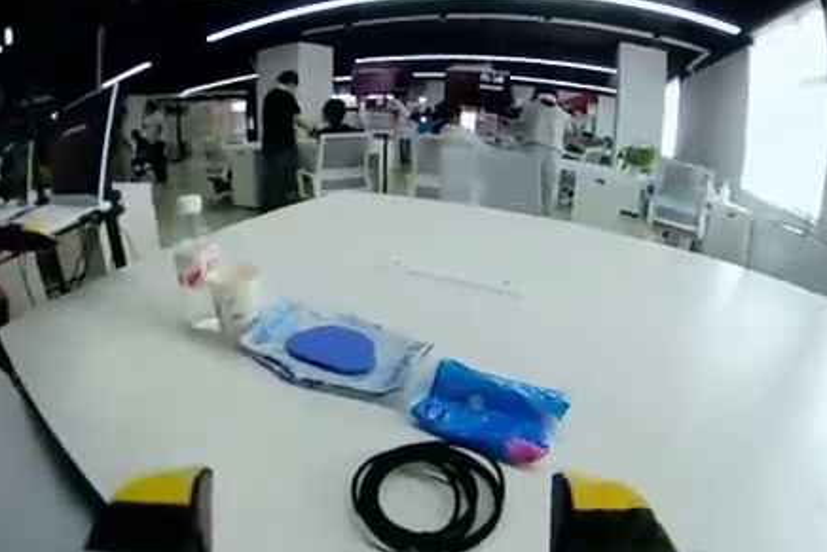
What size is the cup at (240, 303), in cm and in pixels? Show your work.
Physical size ≈ 7.9 cm
Edge pixels: (230, 267), (247, 329)
Size in the image = √((247 − 230)² + (329 − 267)²) = 64 px
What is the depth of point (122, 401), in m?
0.362
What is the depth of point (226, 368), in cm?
42.7
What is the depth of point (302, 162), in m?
3.597
